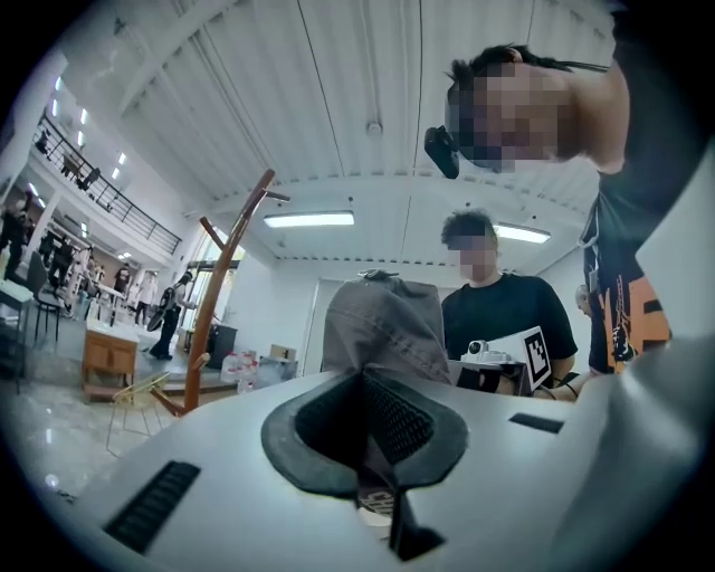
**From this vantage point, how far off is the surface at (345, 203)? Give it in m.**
Maybe 1.980 m.

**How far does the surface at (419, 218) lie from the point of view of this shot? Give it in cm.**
I'd say 204.8 cm.

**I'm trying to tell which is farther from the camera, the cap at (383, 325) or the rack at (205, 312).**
That's the rack.

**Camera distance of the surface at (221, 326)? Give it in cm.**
245.5 cm or so.

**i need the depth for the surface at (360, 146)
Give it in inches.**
Somewhere near 51.0 in.

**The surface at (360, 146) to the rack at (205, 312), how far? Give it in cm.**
They're about 170.5 cm apart.

